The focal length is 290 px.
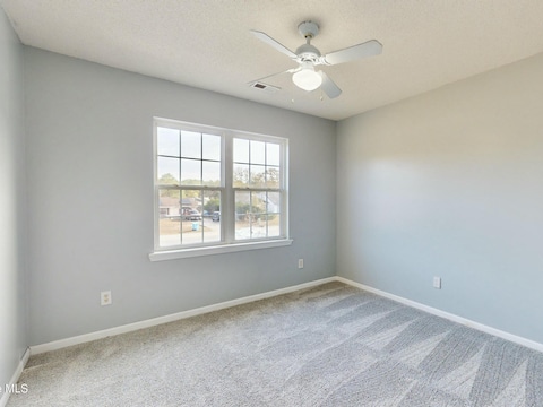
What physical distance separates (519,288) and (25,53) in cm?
452

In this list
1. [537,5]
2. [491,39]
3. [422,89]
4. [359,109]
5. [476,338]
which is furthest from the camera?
[359,109]

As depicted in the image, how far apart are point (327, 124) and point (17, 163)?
3.37 meters

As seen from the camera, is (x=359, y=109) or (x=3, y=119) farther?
(x=359, y=109)

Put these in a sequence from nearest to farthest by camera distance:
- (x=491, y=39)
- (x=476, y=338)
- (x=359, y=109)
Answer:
(x=491, y=39), (x=476, y=338), (x=359, y=109)

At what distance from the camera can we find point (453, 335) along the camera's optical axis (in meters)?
2.52

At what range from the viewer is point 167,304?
10.2ft

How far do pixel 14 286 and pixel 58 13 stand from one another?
6.14 feet

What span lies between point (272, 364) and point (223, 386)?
39cm

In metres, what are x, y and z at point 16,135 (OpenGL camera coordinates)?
(-1.80, 0.49, -2.31)

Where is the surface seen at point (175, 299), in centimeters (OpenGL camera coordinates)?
(-96, -98, -314)

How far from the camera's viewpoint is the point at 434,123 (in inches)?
118

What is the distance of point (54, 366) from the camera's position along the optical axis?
93.1 inches

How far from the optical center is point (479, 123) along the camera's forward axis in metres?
2.62

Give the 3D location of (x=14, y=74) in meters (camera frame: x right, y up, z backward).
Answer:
(-1.79, 0.91, -2.28)

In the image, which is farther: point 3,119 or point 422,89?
point 422,89

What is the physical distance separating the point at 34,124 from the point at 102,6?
3.83ft

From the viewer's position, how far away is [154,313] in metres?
3.04

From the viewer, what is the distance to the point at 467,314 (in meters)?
2.71

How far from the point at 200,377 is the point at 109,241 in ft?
4.85

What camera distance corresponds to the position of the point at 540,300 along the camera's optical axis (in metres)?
2.20

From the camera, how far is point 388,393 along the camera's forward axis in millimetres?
1828

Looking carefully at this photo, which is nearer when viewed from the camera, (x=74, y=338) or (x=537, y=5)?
(x=537, y=5)
